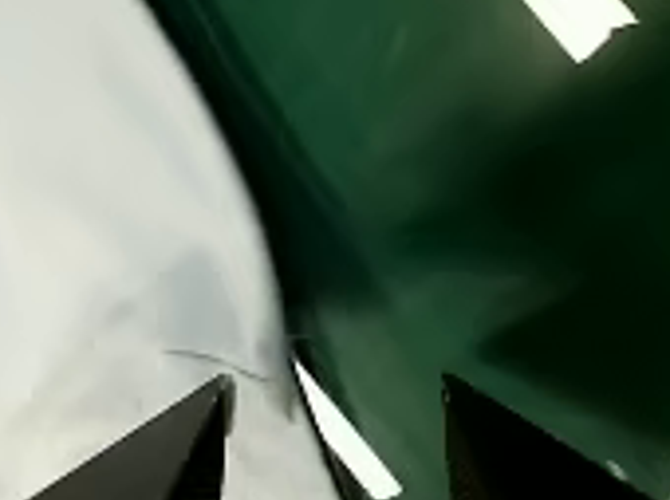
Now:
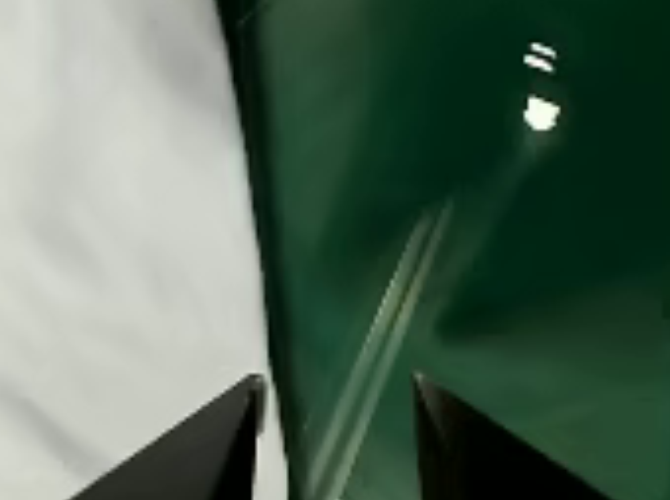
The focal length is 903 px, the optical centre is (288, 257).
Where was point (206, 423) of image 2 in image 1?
on the gripper
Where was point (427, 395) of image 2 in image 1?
on the gripper
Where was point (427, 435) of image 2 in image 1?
on the gripper
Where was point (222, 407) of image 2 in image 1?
on the gripper
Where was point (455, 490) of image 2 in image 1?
on the gripper
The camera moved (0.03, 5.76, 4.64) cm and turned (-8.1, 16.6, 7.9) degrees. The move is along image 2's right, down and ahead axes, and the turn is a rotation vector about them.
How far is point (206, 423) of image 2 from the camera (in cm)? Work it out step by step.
Same point in image 1: it moves with the camera, so can't triangulate
Depth ~ 16.7 cm
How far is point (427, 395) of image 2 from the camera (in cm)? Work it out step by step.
Same point in image 1: it moves with the camera, so can't triangulate
Depth ~ 17.9 cm
